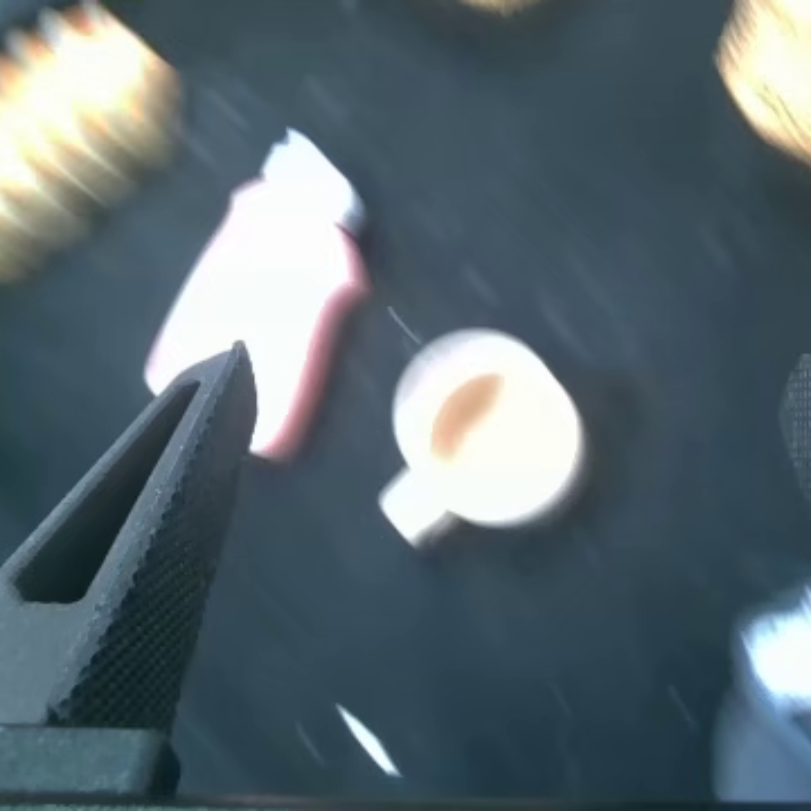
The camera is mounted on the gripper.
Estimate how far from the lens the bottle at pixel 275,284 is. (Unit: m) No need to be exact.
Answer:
The camera is 0.28 metres from the bottle at pixel 275,284.
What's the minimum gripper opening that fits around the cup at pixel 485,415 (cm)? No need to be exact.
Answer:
My estimate is 6 centimetres.
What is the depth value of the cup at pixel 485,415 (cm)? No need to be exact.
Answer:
Estimated at 25 centimetres.
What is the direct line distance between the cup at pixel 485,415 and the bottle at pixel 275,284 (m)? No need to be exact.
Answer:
My estimate is 0.10 metres.
